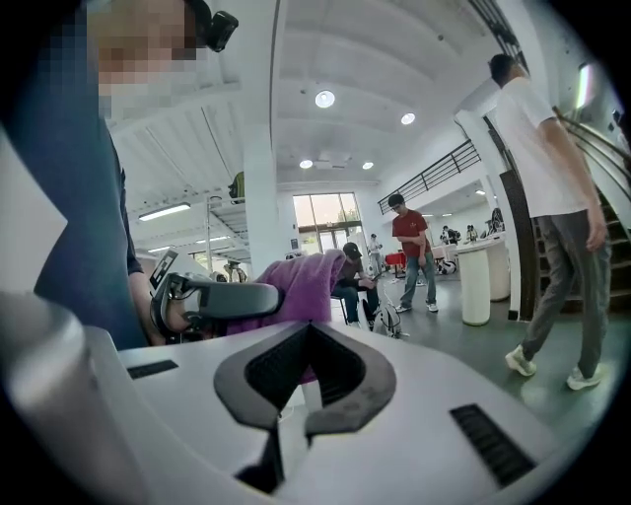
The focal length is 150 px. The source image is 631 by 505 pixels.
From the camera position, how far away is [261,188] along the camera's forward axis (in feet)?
3.720

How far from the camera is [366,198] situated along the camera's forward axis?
7.756m

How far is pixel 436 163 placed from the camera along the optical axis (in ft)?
13.842

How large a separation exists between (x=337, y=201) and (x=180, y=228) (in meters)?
6.982

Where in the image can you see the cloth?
[311,282]

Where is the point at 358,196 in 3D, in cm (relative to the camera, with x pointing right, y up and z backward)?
(243.1, 286.1, -771.9)

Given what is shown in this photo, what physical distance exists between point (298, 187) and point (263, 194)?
258.77 inches

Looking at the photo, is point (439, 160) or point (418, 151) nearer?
point (439, 160)

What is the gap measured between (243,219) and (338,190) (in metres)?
6.839

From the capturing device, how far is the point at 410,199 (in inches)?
231.98

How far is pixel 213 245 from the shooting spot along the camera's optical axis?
4826 mm

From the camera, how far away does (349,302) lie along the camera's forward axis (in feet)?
5.428

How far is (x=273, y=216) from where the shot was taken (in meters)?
1.125

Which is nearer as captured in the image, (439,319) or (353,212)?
(439,319)

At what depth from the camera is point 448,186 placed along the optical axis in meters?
4.069

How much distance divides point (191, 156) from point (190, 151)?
96mm

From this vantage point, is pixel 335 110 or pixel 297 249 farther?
pixel 297 249

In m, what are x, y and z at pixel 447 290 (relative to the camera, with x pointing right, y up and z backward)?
(2.307, -0.718, -2.026)
